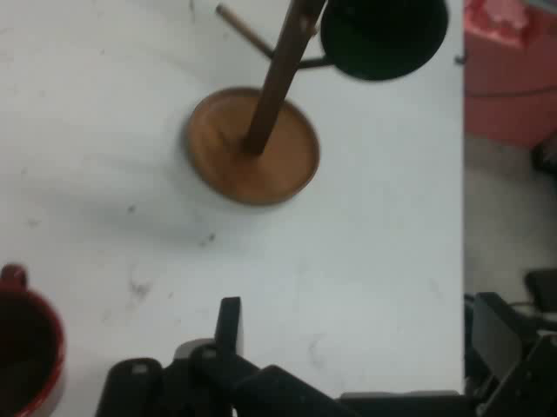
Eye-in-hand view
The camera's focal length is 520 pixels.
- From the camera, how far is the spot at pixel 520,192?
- 148.4 cm
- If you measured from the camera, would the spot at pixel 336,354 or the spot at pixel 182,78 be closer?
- The spot at pixel 336,354
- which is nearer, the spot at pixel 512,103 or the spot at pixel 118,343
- The spot at pixel 118,343
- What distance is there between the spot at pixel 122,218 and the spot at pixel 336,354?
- 24.9 cm
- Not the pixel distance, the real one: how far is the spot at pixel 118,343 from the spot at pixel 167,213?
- 13.7 cm
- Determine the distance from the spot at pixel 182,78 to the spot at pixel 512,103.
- 108.3 cm
